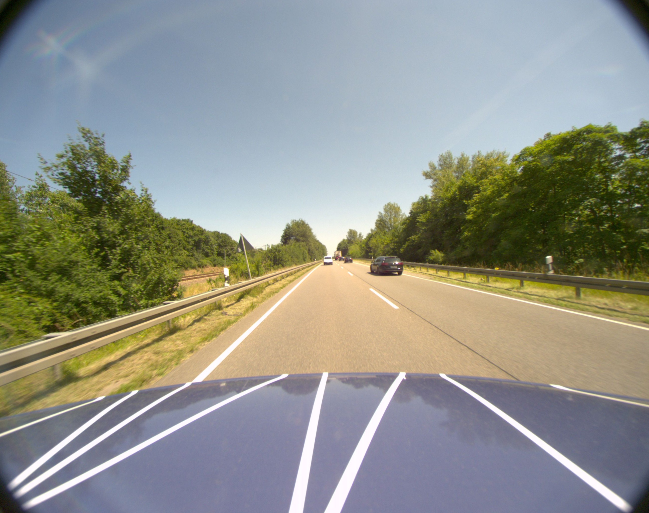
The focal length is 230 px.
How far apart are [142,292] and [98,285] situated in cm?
106

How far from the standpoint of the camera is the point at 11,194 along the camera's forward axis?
3140cm

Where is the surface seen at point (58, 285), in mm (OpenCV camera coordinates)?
(-6761, 676, 5759)

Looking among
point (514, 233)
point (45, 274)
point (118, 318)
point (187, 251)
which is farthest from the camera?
point (187, 251)

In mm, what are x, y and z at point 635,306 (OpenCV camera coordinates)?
(8936, 1367, 6571)

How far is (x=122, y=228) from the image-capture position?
7299 millimetres

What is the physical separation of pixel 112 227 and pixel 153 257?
1.34m

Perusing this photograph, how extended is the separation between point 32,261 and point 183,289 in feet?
12.1

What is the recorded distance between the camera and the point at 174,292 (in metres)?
8.06

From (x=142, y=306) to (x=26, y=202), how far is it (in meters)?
46.4

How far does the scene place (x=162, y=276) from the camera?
7320 mm

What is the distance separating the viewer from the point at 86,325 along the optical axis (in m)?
6.06

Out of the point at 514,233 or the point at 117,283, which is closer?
the point at 117,283

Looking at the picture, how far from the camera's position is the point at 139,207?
7883mm

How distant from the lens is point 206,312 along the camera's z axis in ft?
21.1

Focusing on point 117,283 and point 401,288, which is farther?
point 401,288

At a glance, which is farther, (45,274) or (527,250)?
(527,250)

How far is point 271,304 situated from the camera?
8.33m

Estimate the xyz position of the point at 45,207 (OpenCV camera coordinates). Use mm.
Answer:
(-41840, -7674, 34036)

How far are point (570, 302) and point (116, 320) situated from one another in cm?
1309

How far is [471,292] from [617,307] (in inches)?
148

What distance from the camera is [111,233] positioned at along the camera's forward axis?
6.97 metres

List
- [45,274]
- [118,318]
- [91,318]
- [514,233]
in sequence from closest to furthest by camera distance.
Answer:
[91,318]
[118,318]
[45,274]
[514,233]
